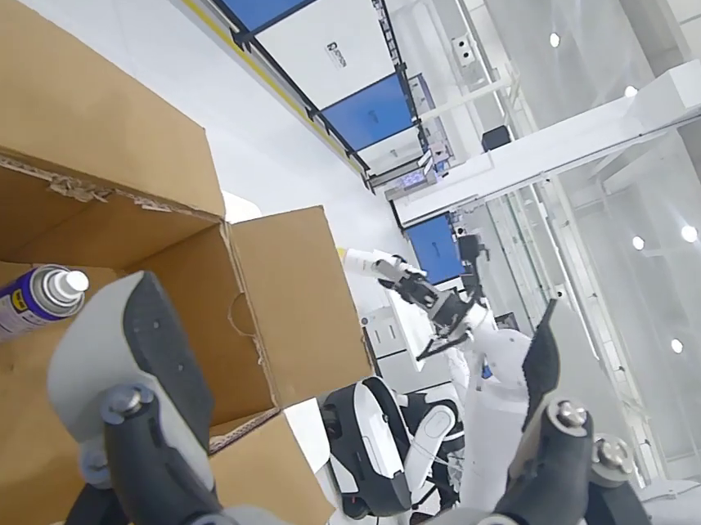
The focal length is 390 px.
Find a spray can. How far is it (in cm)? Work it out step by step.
Location: (19, 307)
Edges: (15, 278), (35, 330)
Apparent size = sqrt((35 - 15)^2 + (330 - 278)^2) = 56 px
True size ≈ 4.3 cm
Distance from the camera = focal length * true size / apparent size = 390 * 4.3 / 56 = 29.9 cm
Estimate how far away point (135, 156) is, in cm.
34.0
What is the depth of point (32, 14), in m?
0.27
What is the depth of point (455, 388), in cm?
205.9
